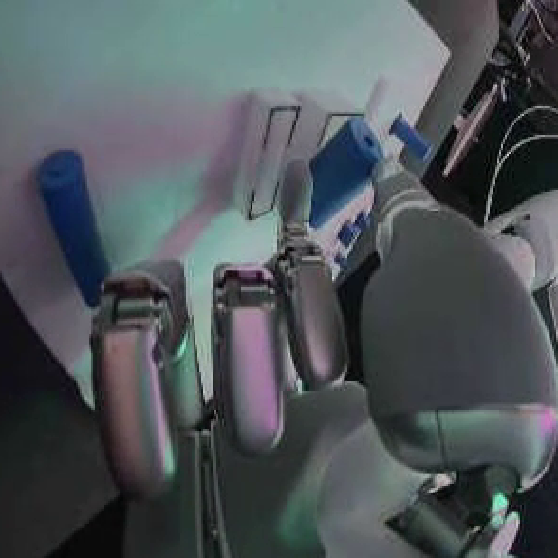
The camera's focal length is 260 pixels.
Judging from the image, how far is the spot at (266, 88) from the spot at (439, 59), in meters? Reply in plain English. The vector from the spot at (266, 88) to the spot at (439, 59) has a length of 0.225 meters.
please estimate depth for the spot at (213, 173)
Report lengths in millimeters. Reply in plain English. Relative to the camera, the spot at (213, 173) sits at a depth of 112 millimeters.
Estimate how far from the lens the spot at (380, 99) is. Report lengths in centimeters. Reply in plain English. Looking through the camera, the spot at (380, 99) is about 16.4 centimeters away.
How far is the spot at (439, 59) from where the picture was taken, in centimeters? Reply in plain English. In this image, the depth of the spot at (439, 59) is roughly 18.7 centimeters.
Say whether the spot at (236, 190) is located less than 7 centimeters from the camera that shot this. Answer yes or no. No.
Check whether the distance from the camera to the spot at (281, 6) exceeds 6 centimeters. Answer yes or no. Yes.
